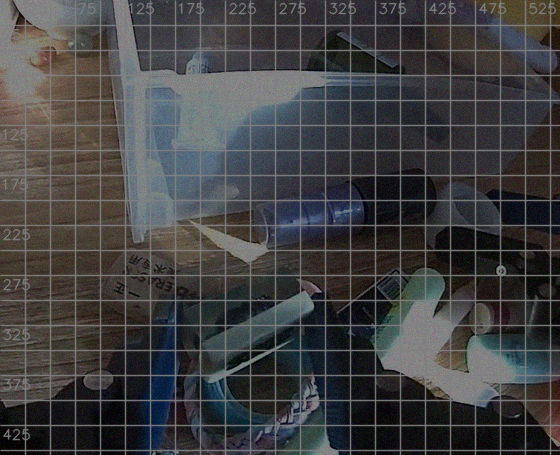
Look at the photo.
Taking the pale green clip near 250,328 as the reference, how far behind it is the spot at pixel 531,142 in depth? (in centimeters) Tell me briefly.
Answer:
By about 20.5 cm.
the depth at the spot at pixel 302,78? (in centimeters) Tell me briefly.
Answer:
12.4 cm or so.
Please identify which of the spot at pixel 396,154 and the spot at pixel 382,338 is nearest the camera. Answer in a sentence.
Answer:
It's the spot at pixel 382,338.
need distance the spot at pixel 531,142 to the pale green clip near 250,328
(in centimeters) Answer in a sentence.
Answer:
I'd say 33.3 cm.
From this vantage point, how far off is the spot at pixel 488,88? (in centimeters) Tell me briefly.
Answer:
Maybe 16.8 cm.
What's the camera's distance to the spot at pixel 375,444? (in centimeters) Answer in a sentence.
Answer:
The camera is 6.7 cm from the spot at pixel 375,444.
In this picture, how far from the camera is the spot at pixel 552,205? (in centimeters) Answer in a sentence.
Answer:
I'd estimate 18.3 cm.
